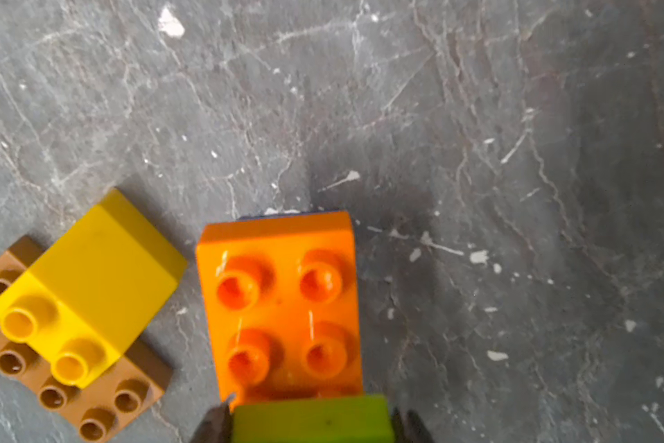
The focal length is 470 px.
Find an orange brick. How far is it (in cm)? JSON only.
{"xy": [276, 269], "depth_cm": 9.1}
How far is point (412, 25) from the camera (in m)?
0.125
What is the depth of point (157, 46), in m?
0.126
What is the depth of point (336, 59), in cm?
12.7
